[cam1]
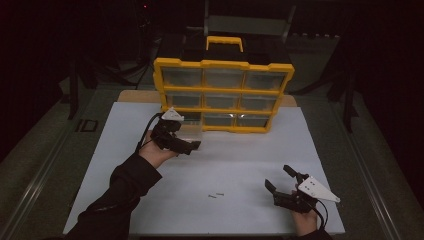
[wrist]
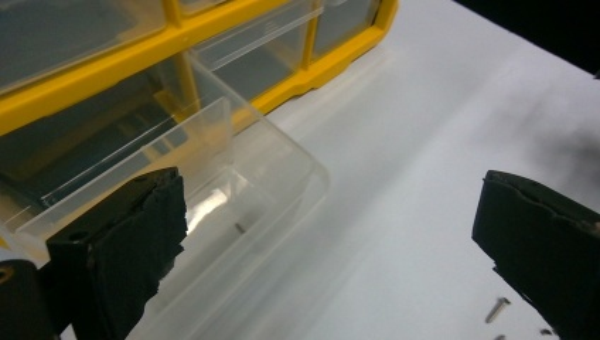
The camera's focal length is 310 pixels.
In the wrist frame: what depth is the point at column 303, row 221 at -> Approximately 0.248 m
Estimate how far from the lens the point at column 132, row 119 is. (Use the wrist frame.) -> Approximately 0.245 m
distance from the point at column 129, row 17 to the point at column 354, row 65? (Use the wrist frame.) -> Approximately 0.252 m
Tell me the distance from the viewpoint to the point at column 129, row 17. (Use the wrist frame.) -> Approximately 0.150 m
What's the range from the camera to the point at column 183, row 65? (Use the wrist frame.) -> Approximately 0.190 m
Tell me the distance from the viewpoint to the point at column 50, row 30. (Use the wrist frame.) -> Approximately 0.130 m
